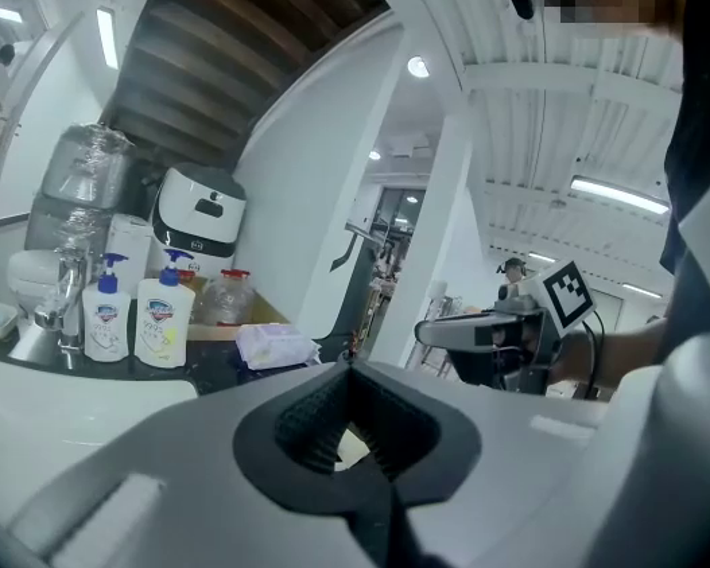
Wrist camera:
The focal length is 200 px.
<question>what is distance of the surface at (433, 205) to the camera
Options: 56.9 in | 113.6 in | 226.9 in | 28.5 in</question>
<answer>56.9 in</answer>
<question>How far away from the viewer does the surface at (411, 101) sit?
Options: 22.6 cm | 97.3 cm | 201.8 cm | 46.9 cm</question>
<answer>201.8 cm</answer>
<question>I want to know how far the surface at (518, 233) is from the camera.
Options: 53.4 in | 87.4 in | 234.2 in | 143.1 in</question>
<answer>143.1 in</answer>
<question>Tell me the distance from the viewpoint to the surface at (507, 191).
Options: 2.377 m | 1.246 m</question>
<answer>2.377 m</answer>
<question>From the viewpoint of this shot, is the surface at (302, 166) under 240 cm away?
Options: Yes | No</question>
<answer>Yes</answer>
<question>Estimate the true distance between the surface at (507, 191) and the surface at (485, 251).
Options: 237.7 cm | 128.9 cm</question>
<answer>237.7 cm</answer>
